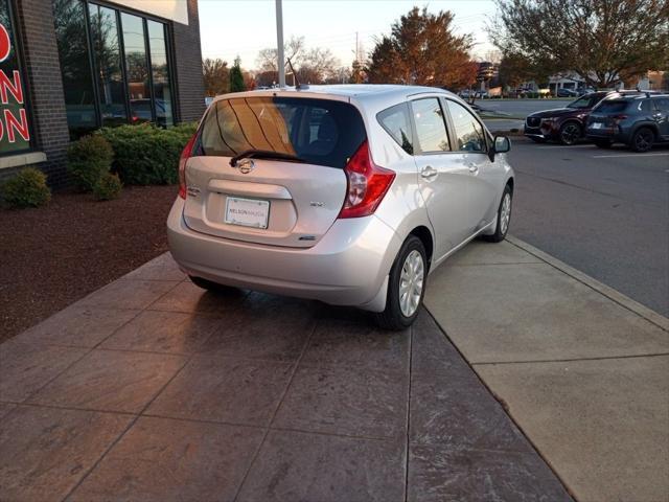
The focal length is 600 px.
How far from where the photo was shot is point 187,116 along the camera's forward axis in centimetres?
1494

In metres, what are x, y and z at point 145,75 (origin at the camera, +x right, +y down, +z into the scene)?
(-4.07, -3.78, 12.86)

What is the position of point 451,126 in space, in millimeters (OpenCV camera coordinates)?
(1014, -1087, 5188)

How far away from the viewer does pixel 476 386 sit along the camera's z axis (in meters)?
3.56

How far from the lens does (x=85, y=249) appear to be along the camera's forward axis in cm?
641

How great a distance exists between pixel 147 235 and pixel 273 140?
3659 mm

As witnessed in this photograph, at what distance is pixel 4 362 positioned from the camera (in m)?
3.86

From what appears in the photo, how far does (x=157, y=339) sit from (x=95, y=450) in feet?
4.37

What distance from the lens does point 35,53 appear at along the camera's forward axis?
882 centimetres

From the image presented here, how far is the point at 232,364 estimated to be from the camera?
380cm

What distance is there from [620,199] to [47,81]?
30.9 ft

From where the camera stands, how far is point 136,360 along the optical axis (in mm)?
3887

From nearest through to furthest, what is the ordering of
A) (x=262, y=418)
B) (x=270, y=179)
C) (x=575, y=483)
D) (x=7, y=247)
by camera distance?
(x=575, y=483)
(x=262, y=418)
(x=270, y=179)
(x=7, y=247)

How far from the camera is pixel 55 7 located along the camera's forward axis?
31.5ft

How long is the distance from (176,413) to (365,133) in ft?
6.71

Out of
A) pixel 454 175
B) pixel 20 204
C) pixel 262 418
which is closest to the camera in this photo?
pixel 262 418

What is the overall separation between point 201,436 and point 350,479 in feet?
2.70

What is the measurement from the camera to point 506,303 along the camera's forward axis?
4887 millimetres

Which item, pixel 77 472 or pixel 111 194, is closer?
pixel 77 472

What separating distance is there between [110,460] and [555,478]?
6.84 feet

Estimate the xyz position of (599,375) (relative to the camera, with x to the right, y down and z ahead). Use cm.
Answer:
(164, 77, 368)

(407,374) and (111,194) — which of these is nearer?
(407,374)

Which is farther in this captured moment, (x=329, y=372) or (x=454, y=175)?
(x=454, y=175)
